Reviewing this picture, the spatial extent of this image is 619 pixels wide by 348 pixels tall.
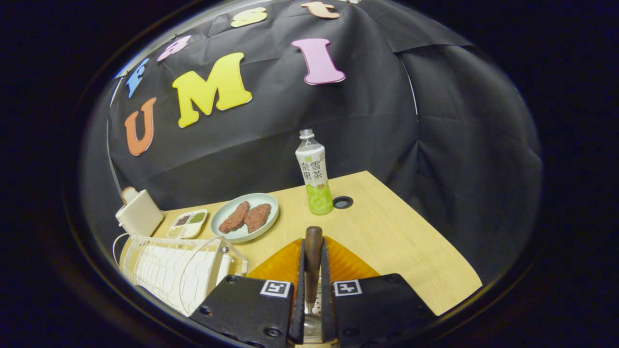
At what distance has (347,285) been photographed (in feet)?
0.20

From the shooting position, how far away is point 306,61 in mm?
436

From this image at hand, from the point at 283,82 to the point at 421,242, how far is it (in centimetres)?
67.4

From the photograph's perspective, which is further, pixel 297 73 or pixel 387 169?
pixel 387 169

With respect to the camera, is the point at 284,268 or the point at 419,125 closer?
the point at 284,268

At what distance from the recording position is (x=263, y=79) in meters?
0.45

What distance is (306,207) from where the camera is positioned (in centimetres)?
39.4

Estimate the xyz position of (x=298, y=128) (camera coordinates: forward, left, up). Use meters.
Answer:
(0.550, 0.057, 0.210)

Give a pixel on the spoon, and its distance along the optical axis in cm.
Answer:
(313,256), 11.4 cm

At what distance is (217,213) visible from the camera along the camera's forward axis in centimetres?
38.4

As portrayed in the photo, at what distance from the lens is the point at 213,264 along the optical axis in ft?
0.48

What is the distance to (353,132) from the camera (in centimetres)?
58.6

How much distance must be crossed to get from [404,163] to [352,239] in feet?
1.95

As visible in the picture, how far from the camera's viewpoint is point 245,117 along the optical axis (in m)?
0.50

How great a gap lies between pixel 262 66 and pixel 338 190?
1.975ft

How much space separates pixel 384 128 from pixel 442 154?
0.30m

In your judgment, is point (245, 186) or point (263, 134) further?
point (245, 186)

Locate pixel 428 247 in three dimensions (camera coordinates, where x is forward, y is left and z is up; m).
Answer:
(0.188, -0.202, -0.141)

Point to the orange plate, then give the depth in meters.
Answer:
[348, 265], 0.092 meters
